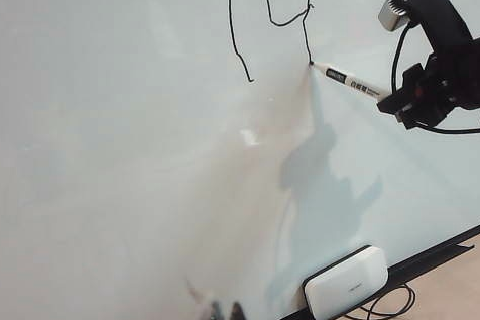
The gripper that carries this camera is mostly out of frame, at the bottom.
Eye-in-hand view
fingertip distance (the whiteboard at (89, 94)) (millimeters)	418
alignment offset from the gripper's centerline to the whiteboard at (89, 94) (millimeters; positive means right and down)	(-176, 110)
